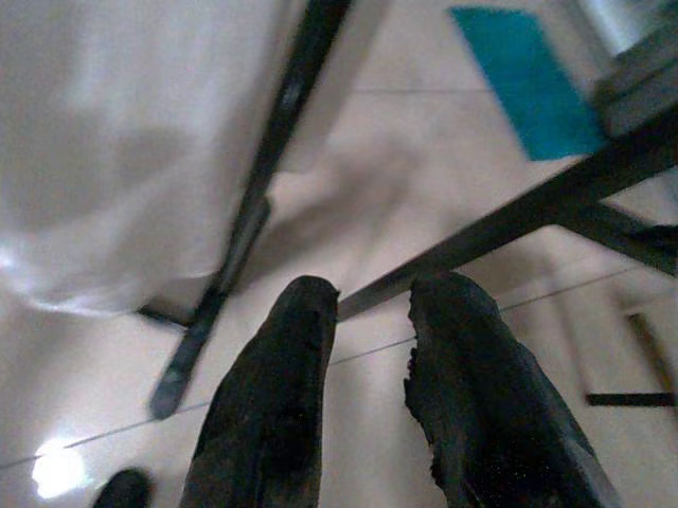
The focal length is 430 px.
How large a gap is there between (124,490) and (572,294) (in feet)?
3.111

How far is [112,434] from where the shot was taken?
1.977 ft

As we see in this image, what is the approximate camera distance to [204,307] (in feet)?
2.278

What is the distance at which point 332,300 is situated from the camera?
0.093 meters

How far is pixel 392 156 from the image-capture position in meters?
0.902

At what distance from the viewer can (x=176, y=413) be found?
636 millimetres

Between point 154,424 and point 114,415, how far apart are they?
56mm

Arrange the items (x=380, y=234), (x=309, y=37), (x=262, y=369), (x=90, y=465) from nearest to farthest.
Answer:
(x=262, y=369)
(x=309, y=37)
(x=90, y=465)
(x=380, y=234)

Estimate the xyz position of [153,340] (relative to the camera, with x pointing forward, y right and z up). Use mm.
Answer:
(658, -291, -142)

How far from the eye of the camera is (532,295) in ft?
3.074

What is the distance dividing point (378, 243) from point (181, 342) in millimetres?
398

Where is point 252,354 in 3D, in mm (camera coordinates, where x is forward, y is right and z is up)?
(68, -14, -17)

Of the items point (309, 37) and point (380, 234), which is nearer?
point (309, 37)

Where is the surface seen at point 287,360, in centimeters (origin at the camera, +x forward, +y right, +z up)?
(6.8, -0.8, -1.8)

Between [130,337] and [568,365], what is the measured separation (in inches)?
33.77

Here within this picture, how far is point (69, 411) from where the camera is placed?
596 millimetres

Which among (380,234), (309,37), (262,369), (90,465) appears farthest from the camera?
(380,234)

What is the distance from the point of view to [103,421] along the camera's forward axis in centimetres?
60.4

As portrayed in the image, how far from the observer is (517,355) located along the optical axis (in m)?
0.066

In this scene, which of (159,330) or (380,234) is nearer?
(159,330)

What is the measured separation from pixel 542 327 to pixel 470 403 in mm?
963

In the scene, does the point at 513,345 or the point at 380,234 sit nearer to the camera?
the point at 513,345

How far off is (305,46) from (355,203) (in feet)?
2.105
